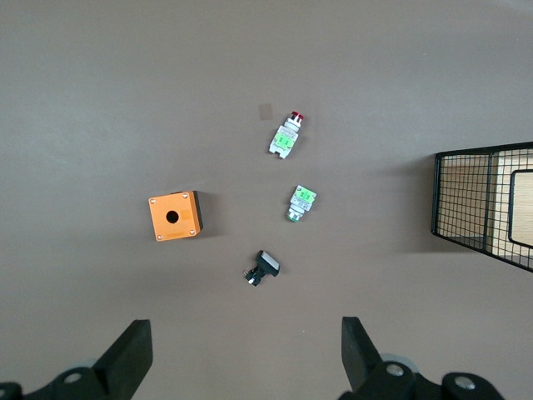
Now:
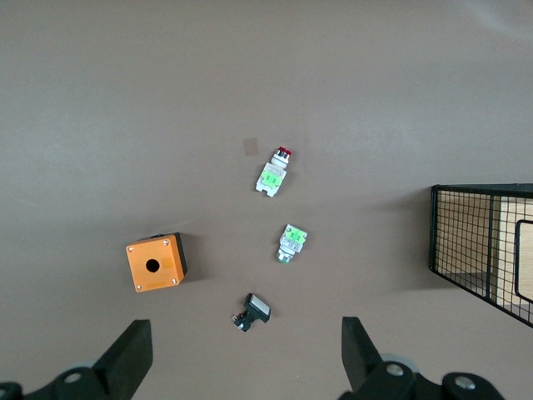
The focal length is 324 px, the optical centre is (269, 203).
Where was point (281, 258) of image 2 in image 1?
[292, 216]
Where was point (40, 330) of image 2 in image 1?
[67, 278]
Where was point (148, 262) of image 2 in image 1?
[168, 213]
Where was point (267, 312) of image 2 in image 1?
[277, 268]
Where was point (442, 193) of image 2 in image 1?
[445, 159]
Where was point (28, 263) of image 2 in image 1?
[58, 216]
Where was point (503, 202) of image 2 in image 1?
[500, 156]
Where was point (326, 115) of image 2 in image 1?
[336, 83]
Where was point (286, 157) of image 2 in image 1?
[298, 121]
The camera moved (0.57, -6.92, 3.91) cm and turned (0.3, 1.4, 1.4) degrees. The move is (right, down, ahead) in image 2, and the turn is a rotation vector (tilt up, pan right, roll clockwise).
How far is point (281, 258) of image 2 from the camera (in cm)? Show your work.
Same point in image 1: (292, 216)
Lens distortion: small
Without the rotation = (292, 216) rotated by (-0.3, -1.4, -1.4) degrees = (284, 217)
Shift in y = 217 - 258 = -41 px
Pixels from centre = 217 - 203 = 14 px
Depth = (focal length * move down - pixels from centre * move ahead) / shift = (324 * (-6.92) - 14 * 3.91) / (-41) = (-2242.08 - 54.74) / (-41) = -2296.82 / (-41) = 56.0 cm
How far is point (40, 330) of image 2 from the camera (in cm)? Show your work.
Same point in image 1: (67, 278)
Lens distortion: small
Without the rotation = (67, 278) rotated by (-0.3, -1.4, -1.4) degrees = (58, 286)
Shift in y = 286 - 330 = -44 px
Pixels from centre = 286 - 203 = 83 px
Depth = (focal length * move down - pixels from centre * move ahead) / shift = (324 * (-6.92) - 83 * 3.91) / (-44) = (-2242.08 - 324.53) / (-44) = -2566.61 / (-44) = 58.3 cm
